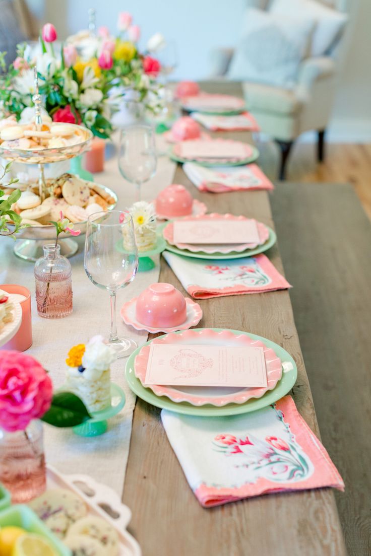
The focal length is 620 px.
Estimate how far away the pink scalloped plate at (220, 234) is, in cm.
134.7
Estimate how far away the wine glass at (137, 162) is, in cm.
144.2
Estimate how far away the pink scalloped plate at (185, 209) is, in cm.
156.2
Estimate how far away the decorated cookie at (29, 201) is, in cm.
127.1
